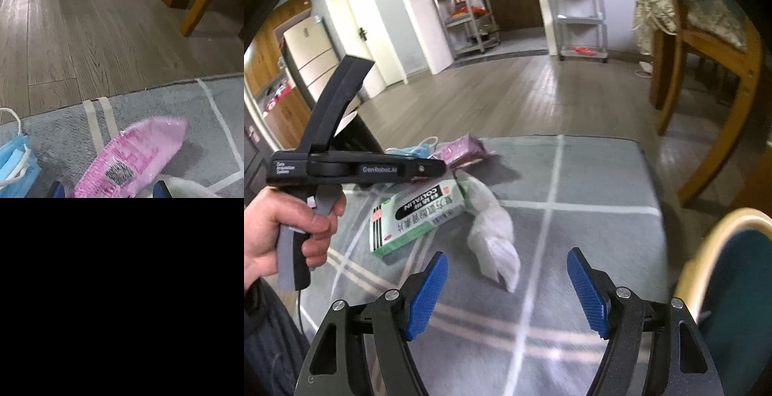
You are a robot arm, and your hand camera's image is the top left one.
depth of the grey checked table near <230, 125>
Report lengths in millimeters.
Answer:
203
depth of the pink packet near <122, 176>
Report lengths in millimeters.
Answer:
116
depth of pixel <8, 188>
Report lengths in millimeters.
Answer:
108
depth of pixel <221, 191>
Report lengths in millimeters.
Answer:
158
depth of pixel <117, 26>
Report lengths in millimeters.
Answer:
675
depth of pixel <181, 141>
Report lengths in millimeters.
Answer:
134
